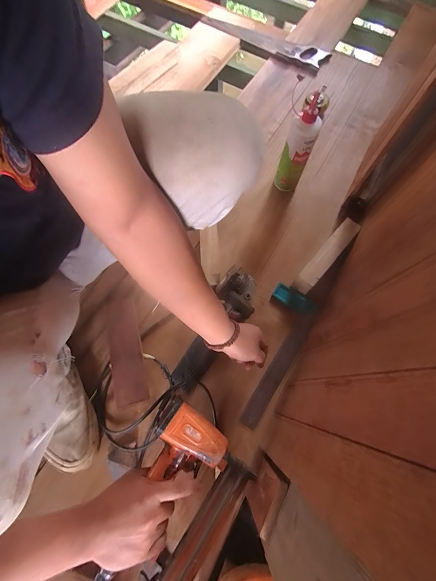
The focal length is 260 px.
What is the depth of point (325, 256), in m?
0.595
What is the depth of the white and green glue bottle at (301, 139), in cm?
62.6
